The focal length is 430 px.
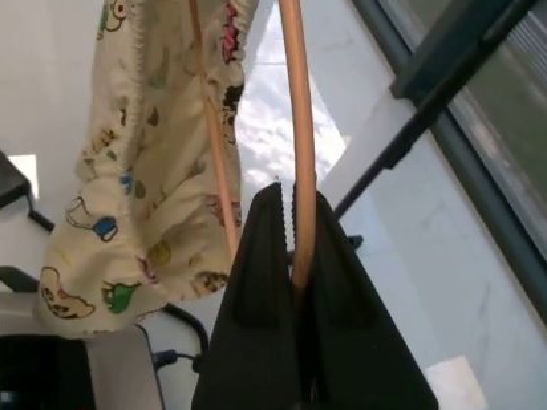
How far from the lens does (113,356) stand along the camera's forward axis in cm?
71.5

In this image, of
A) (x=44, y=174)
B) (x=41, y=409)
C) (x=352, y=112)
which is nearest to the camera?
(x=41, y=409)

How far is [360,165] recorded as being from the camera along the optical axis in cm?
146.4

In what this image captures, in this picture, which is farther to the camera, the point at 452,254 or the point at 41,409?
the point at 452,254

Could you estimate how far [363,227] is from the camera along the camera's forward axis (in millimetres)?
1335

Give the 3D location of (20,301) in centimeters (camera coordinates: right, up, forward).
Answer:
(-43.1, -16.5, 70.6)

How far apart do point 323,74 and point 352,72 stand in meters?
0.14

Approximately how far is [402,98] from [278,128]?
1.824 ft

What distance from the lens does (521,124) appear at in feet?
4.59

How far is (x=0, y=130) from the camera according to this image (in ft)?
3.71

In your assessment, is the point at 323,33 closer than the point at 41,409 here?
No

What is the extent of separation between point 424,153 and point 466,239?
0.35m

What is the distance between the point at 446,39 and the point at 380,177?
51.3cm

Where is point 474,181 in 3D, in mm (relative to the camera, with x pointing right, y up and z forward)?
(684, 82, 1497)

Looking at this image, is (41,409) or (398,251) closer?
(41,409)

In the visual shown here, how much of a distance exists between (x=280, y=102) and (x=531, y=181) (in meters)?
0.84

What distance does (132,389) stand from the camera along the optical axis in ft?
2.29

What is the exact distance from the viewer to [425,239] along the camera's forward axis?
137.6cm

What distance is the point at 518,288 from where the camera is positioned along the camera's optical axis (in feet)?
4.47

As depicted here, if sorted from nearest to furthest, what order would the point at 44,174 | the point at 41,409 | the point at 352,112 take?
the point at 41,409 < the point at 44,174 < the point at 352,112

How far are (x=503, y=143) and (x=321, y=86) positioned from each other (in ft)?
2.13

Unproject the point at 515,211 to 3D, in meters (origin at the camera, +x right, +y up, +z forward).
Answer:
(0.789, -0.022, 1.435)

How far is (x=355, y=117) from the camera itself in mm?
1583
